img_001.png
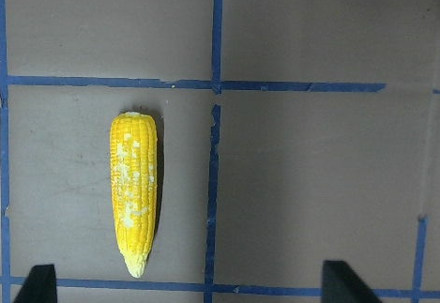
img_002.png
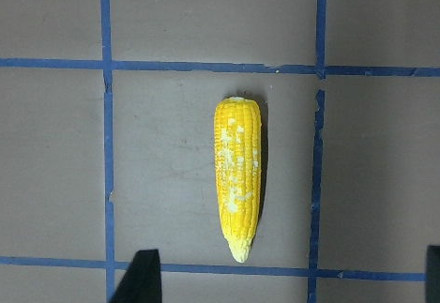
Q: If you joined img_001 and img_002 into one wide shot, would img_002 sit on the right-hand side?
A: no
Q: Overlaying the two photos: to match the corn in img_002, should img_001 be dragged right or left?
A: right
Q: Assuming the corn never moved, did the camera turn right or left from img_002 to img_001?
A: right
